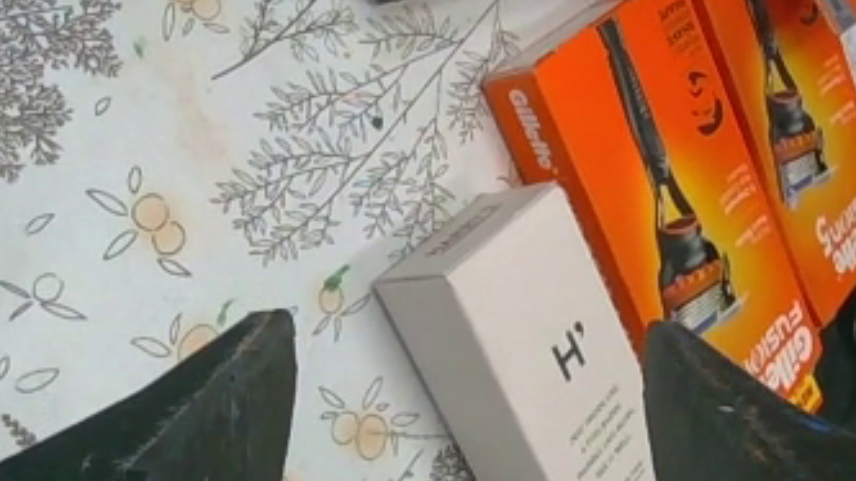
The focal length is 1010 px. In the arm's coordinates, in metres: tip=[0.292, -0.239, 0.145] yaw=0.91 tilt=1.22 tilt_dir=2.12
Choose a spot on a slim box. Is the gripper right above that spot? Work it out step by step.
Slim box: at (499, 309)
Spot straight below the gripper: (99, 367)
Error right in the picture: about 0.098 m
Error up in the picture: about 0.019 m
Picture right, in the arm's axes = (cos(yaw), sin(yaw)) = (cos(0.91), sin(0.91)) = (0.614, 0.790)
Picture up, in the arm's axes = (-sin(yaw), cos(yaw)) = (-0.790, 0.614)
Move = error right * picture right + error up * picture up = 0.098 * (0.614, 0.790) + 0.019 * (-0.790, 0.614) = (0.045, 0.089) m
Target = tip + move = (0.292, -0.239) + (0.045, 0.089) = (0.337, -0.150) m
Length of the move = sqrt(0.045^2 + 0.089^2) = 0.100 m
Lined up (within 0.02 m)? 0.100 >= 0.02, so no
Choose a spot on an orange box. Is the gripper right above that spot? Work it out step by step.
Orange box: at (785, 65)
Spot straight below the gripper: (99, 367)
Error right in the picture: about 0.280 m
Error up in the picture: about 0.140 m
Picture right, in the arm's axes = (cos(yaw), sin(yaw)) = (cos(0.91), sin(0.91)) = (0.614, 0.790)
Picture up, in the arm's axes = (-sin(yaw), cos(yaw)) = (-0.790, 0.614)
Move = error right * picture right + error up * picture up = 0.280 * (0.614, 0.790) + 0.140 * (-0.790, 0.614) = (0.061, 0.307) m
Target = tip + move = (0.292, -0.239) + (0.061, 0.307) = (0.353, 0.068) m
Length of the move = sqrt(0.061^2 + 0.307^2) = 0.313 m
Lined up (within 0.02 m)? 0.313 >= 0.02, so no
